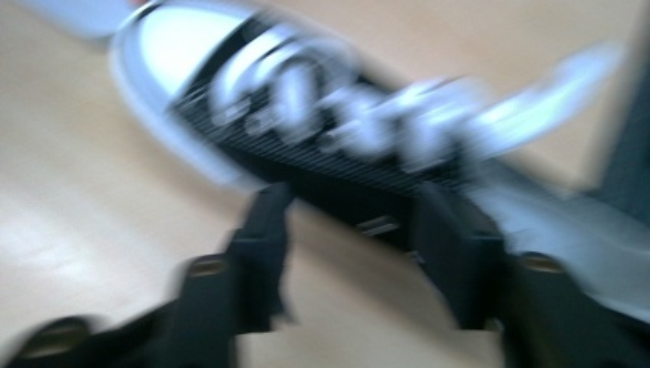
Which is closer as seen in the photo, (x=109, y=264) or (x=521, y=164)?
(x=109, y=264)

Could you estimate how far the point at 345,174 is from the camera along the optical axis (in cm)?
14.7

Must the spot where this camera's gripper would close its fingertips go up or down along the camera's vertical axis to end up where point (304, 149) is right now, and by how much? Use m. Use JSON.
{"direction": "up", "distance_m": 0.022}

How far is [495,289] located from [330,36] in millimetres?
173

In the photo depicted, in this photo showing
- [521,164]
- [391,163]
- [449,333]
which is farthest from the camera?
[521,164]

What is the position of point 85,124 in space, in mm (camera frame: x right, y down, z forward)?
(-127, -31, 175)

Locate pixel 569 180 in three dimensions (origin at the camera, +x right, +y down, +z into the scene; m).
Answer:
(0.139, -0.002, 0.188)

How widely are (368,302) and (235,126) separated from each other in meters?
0.11

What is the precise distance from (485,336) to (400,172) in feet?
0.32

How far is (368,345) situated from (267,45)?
14.8 centimetres

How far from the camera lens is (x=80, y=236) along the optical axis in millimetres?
162

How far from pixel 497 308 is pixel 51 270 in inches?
7.40

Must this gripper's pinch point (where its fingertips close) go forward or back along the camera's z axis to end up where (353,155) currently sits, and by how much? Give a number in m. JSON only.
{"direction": "forward", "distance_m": 0.036}

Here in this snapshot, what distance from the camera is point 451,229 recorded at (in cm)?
7.6

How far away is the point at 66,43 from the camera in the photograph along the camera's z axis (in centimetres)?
18.6

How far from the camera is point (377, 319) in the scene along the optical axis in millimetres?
162

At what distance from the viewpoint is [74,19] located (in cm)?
18.3

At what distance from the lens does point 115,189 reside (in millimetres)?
168

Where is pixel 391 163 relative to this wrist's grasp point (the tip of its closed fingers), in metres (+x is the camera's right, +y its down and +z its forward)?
(0.020, -0.015, 0.029)

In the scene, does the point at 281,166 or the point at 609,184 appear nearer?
the point at 281,166

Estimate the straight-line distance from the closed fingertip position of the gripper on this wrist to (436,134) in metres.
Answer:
0.05

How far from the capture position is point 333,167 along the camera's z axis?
149 mm

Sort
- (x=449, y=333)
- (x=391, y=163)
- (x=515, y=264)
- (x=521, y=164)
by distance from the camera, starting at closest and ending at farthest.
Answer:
(x=515, y=264) < (x=391, y=163) < (x=449, y=333) < (x=521, y=164)

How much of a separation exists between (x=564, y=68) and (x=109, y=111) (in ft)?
0.88

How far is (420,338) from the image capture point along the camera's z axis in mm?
162

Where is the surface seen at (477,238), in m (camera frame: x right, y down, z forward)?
(0.032, 0.011, 0.070)

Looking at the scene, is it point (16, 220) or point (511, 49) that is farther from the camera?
point (511, 49)
